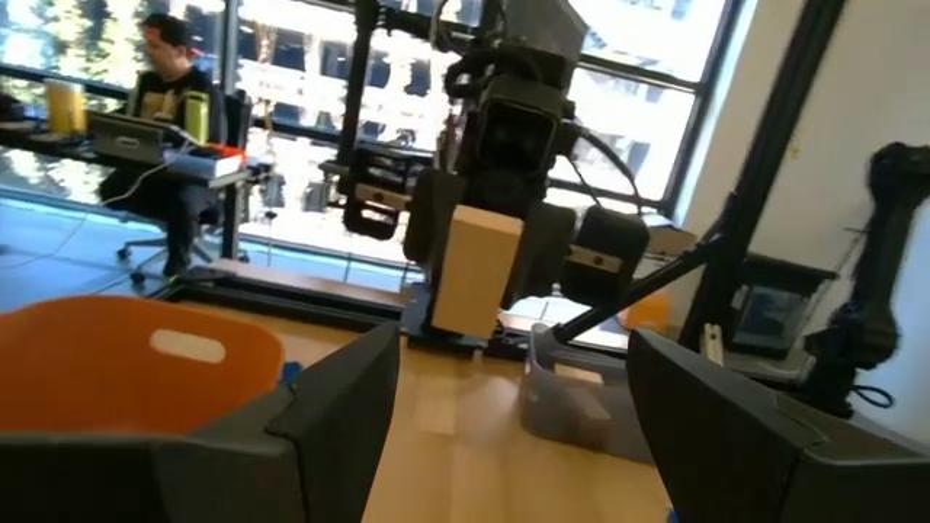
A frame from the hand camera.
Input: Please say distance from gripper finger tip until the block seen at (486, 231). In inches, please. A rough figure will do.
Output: Roughly 6 inches
